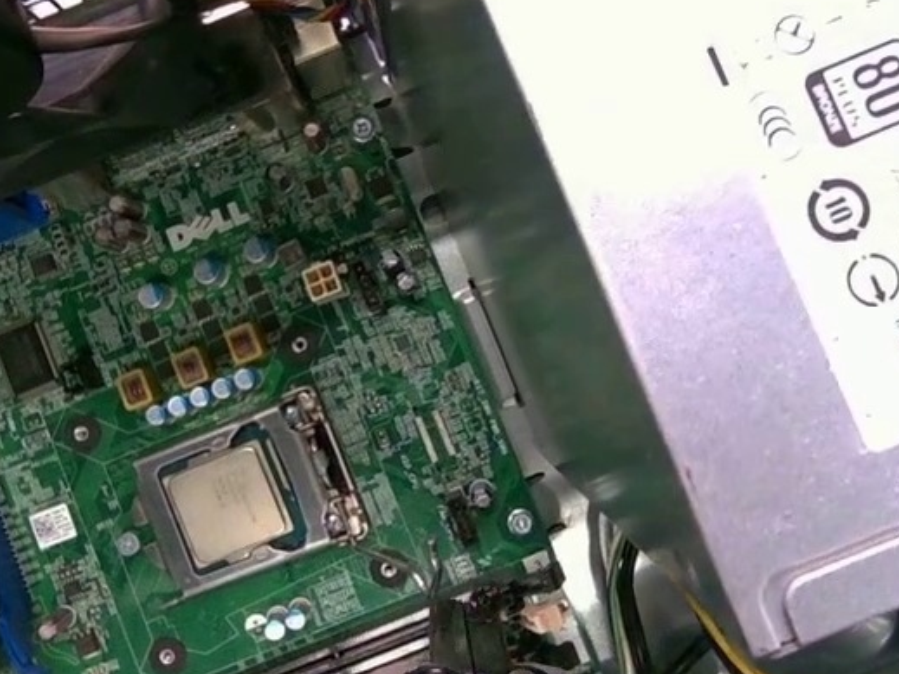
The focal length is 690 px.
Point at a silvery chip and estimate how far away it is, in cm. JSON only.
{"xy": [232, 499], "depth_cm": 21.0}
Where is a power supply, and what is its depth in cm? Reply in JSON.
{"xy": [700, 300], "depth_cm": 7.3}
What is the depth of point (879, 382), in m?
0.07
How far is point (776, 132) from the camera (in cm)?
7.3
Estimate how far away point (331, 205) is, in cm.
21.7
